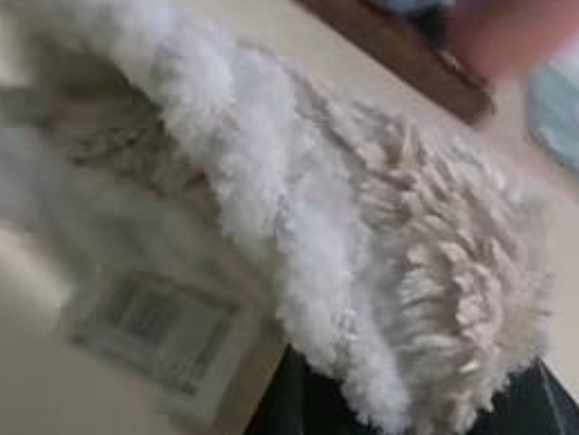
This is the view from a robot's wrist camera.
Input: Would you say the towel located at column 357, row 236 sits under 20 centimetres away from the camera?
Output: yes
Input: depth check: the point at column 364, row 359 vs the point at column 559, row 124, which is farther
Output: point at column 559, row 124
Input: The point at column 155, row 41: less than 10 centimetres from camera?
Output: yes
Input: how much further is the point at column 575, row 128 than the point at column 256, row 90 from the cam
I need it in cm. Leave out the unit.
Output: 56.8
